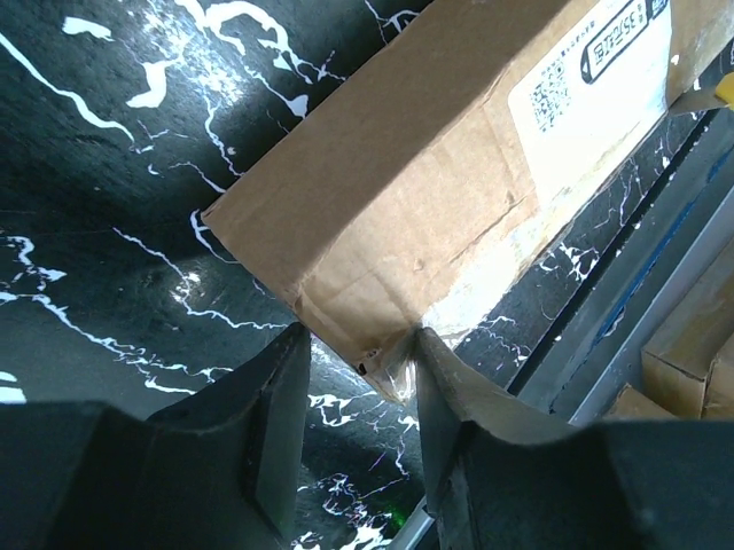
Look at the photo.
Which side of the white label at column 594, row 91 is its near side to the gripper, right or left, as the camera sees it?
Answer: left
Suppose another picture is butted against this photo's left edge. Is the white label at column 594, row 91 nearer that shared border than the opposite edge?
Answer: no
